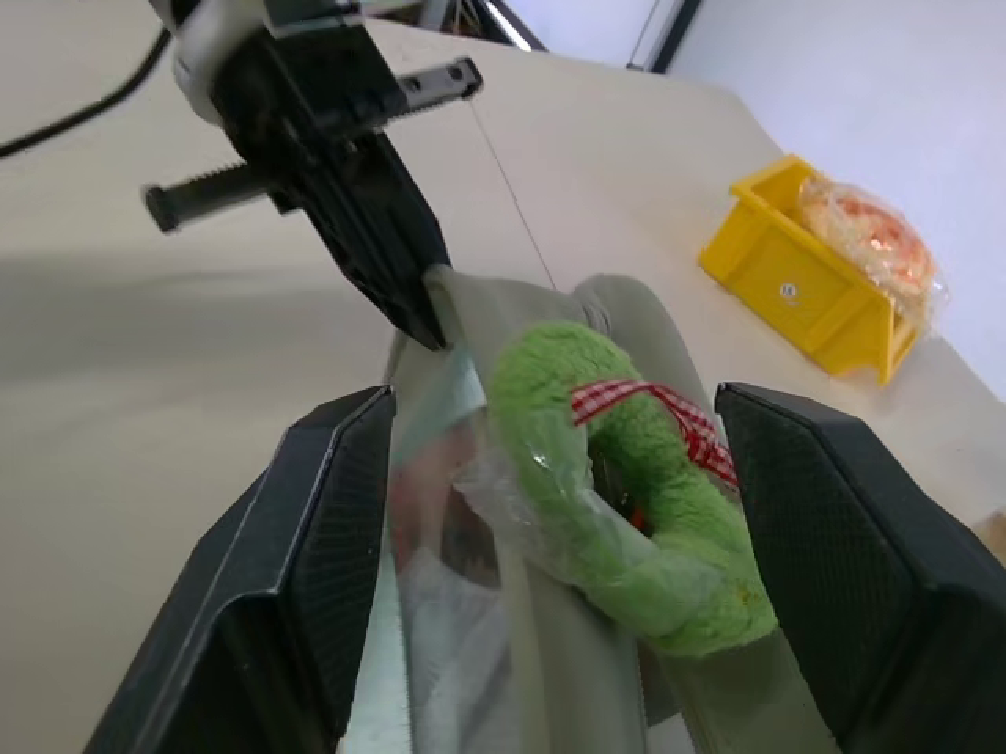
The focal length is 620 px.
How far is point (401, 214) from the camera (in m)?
0.204
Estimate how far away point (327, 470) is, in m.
0.069
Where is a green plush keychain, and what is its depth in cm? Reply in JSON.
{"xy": [689, 592], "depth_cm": 12.0}
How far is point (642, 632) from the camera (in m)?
0.122
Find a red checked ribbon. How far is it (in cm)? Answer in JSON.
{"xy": [591, 399], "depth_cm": 13.6}
